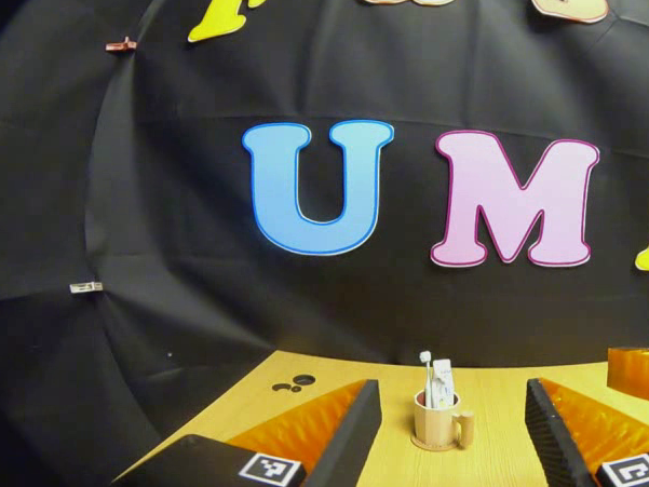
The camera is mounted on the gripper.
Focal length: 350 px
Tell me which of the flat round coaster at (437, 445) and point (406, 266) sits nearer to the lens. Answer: The flat round coaster at (437, 445)
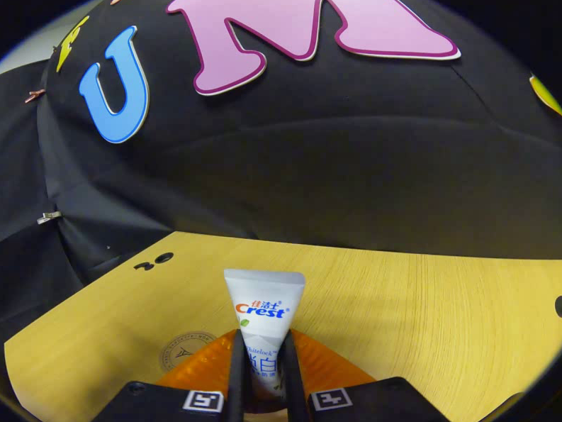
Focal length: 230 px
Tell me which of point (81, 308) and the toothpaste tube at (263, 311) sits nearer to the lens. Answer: The toothpaste tube at (263, 311)
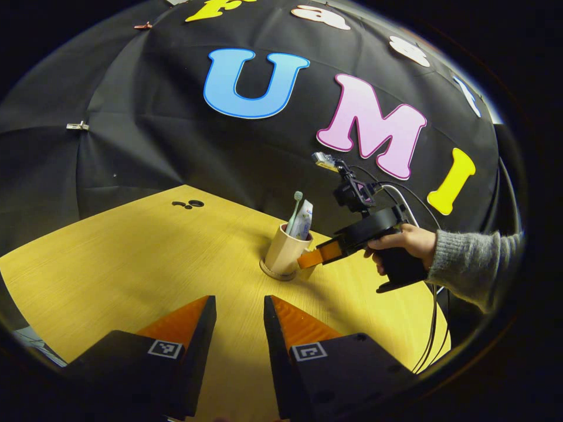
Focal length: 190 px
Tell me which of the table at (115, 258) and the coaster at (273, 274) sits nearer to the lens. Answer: The table
